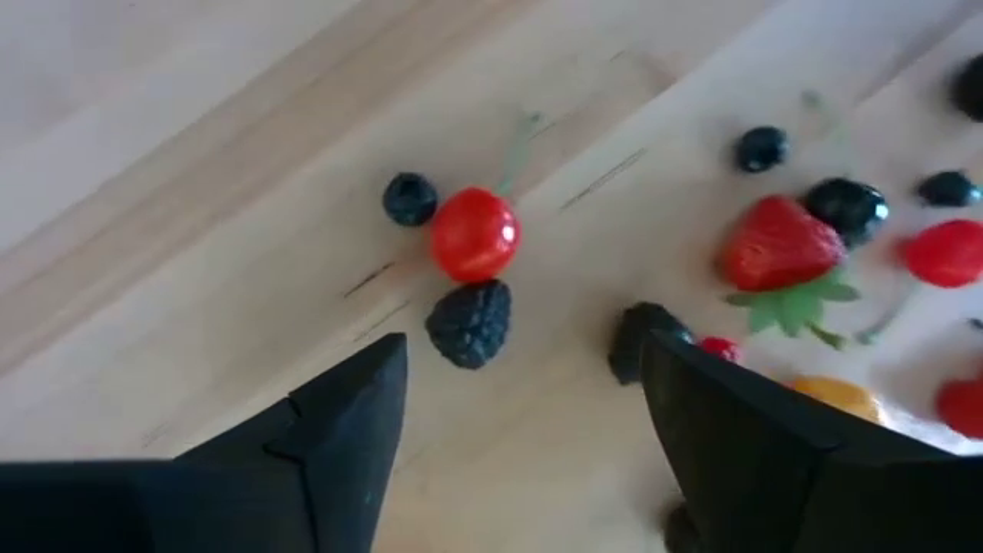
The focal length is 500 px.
At what distance from the camera does the red cherry appear (centimeters)? Answer: 13.6 cm.
If the jaws kept going straight ahead, would they pass within 1 cm of the red cherry? Answer: no
